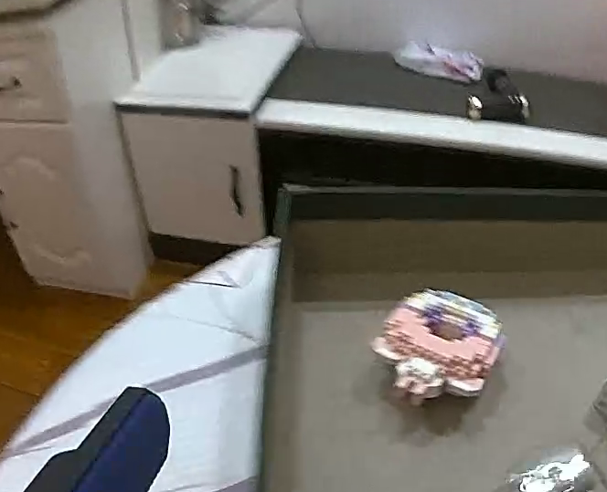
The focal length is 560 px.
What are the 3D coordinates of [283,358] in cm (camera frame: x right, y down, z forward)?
(-0.9, 5.0, 24.7)

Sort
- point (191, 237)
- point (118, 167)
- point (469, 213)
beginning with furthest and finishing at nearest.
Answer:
point (191, 237) > point (118, 167) > point (469, 213)

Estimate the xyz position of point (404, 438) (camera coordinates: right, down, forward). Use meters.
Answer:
(0.042, 0.084, 0.231)

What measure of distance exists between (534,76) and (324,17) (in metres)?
0.52

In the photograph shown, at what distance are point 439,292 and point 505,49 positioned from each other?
1.13 m

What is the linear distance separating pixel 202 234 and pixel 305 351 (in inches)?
41.11

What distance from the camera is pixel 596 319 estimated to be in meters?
0.27

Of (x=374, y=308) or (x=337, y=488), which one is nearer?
(x=337, y=488)

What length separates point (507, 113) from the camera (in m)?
1.02

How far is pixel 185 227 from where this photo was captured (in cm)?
128.2

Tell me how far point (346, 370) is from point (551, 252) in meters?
0.13

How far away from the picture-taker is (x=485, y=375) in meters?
0.23

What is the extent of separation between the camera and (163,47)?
1238mm

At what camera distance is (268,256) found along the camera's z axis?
321mm

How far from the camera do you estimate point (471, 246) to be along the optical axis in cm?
28.5

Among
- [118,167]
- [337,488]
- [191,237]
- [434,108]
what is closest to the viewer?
[337,488]

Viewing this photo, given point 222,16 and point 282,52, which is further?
point 222,16

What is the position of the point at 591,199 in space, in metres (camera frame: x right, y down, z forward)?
(0.150, -0.024, 0.268)

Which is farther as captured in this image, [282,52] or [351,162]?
[282,52]

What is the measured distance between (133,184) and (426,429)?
1.10 metres

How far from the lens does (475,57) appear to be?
1.23m

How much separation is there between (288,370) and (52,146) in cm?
92.3

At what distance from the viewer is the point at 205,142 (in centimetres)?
110.4
